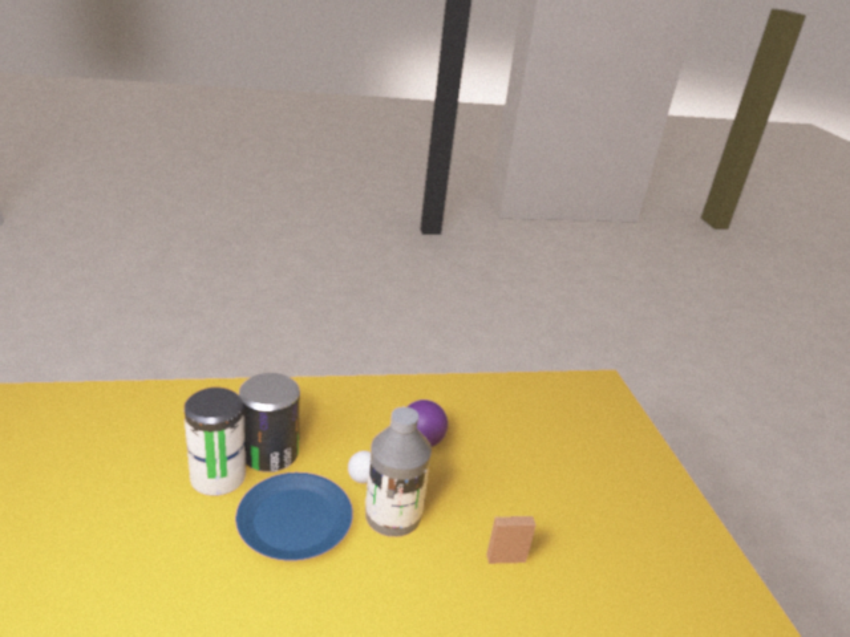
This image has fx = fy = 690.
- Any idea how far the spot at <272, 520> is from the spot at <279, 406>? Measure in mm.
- 134 millimeters
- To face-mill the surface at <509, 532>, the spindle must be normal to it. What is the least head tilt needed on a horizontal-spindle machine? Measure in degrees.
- 1 deg
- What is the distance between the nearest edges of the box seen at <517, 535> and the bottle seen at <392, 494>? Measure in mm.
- 88 millimeters
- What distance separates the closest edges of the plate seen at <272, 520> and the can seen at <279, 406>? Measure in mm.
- 13 millimeters
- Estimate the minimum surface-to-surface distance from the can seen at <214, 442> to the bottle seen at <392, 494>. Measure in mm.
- 157 millimeters
